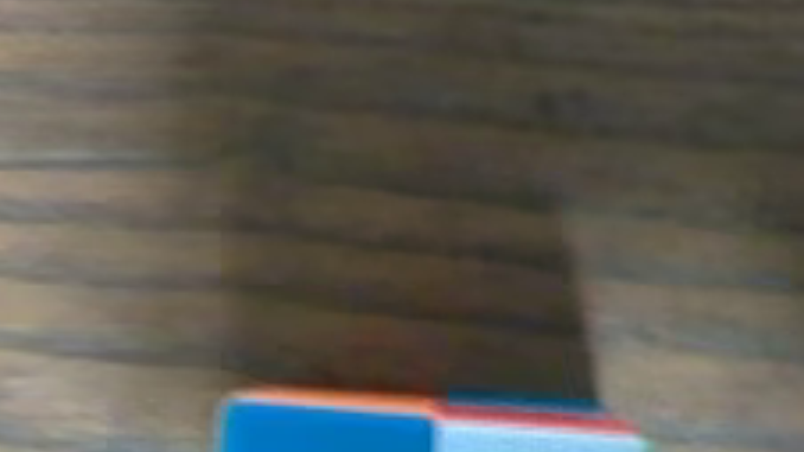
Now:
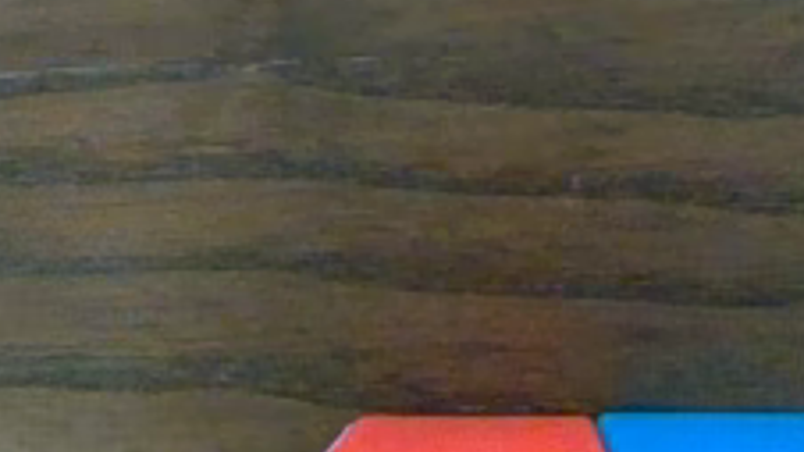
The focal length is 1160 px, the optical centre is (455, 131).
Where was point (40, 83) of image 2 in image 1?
[102, 161]
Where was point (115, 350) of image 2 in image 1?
[135, 338]
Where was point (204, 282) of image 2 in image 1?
[198, 297]
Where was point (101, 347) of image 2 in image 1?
[126, 335]
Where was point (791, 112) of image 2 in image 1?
[581, 210]
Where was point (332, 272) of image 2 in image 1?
[282, 295]
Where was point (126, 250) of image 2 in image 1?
[148, 273]
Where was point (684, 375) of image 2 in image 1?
[503, 375]
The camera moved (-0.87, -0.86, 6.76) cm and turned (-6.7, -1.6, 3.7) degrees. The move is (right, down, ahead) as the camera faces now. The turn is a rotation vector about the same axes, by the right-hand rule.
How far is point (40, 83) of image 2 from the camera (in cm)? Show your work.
Match in image 1: (102, 161)
Lens distortion: small
With the camera's turn undone = (102, 161) rotated by (6.7, 1.6, -3.7) degrees = (135, 47)
Disparity in x = 135 - 40 = 95 px
Pixels from centre = 135 - 455 = -320 px
Depth = (focal length * move right - pixels from centre * move ahead) / disparity = (1160 * (-0.87) - (-320) * 6.76) / 95 = (-1009.2 - (-2163.2)) / 95 = 1154 / 95 = 12.1 cm
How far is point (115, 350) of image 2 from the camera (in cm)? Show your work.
Match in image 1: (135, 338)
Lens distortion: small
With the camera's turn undone = (135, 338) rotated by (6.7, 1.6, -3.7) degrees = (183, 218)
Disparity in y = 218 - 350 = -132 px
Pixels from centre = 218 - 131 = 87 px
Depth = (focal length * move down - pixels from centre * move ahead) / disparity = (1160 * (-0.86) - 87 * 6.76) / (-132) = (-997.6 - 588.12) / (-132) = -1585.72 / (-132) = 12.0 cm
